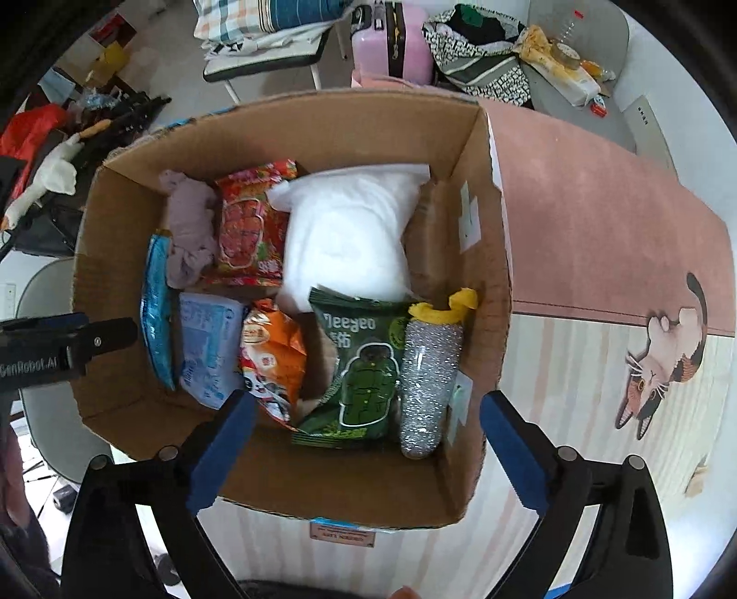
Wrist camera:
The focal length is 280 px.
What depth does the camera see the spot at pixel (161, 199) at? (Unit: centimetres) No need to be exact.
Maybe 24 cm.

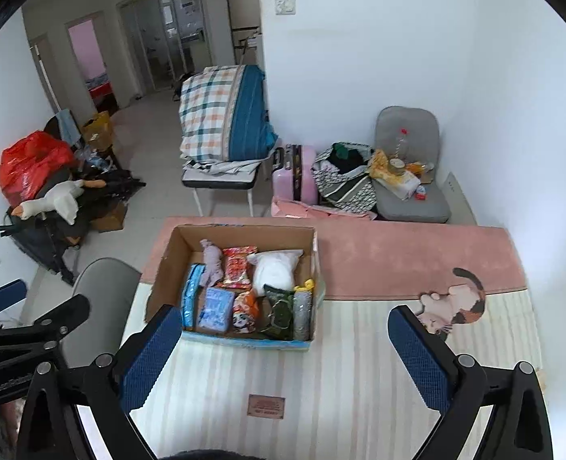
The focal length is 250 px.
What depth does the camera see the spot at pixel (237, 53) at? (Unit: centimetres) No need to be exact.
Maybe 298 cm.

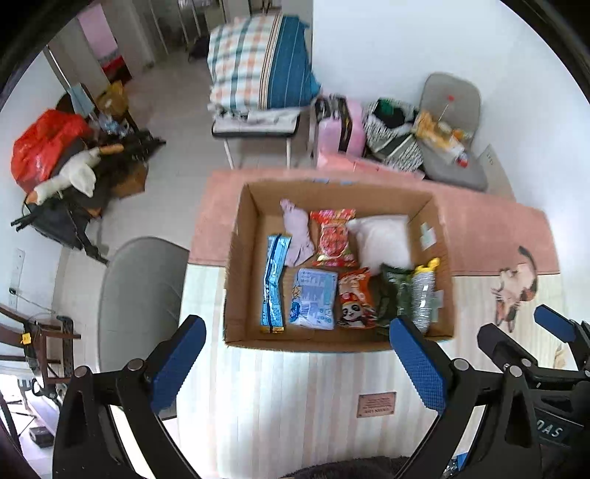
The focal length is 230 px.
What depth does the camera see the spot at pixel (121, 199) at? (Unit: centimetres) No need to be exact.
Maybe 130 cm.

